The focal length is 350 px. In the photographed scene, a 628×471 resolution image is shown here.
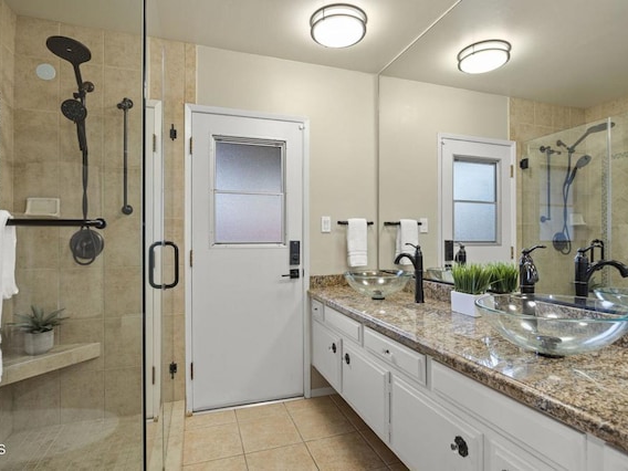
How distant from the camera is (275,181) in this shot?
2568 millimetres

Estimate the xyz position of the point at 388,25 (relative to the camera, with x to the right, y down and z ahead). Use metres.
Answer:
(0.47, -1.33, 2.21)

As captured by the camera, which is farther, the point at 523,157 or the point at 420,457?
the point at 523,157

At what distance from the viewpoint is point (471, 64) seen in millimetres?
2024

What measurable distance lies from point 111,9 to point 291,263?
1768 millimetres

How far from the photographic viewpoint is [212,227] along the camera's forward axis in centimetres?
242

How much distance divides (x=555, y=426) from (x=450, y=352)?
1.18 ft

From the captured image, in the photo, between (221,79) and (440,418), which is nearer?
(440,418)

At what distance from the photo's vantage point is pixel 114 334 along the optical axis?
1.54 metres

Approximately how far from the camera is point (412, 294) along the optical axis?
2305 millimetres

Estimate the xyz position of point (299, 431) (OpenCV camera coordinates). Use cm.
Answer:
(-9, 121, 214)

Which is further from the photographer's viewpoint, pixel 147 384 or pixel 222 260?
pixel 222 260

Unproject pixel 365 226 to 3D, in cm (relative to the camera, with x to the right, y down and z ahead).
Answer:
(40, -7, 271)

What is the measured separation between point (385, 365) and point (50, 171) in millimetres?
1653

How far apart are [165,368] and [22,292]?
941mm

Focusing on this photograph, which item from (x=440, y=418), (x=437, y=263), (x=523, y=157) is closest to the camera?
(x=440, y=418)

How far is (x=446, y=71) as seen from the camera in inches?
87.3

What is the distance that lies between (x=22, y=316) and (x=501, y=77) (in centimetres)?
244

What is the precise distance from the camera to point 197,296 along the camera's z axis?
7.80 ft

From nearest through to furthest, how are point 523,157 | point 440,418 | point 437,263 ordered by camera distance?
1. point 440,418
2. point 523,157
3. point 437,263

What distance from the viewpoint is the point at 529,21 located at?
162 centimetres

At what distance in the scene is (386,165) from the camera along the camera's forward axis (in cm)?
272

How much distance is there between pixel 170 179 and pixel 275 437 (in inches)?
67.7
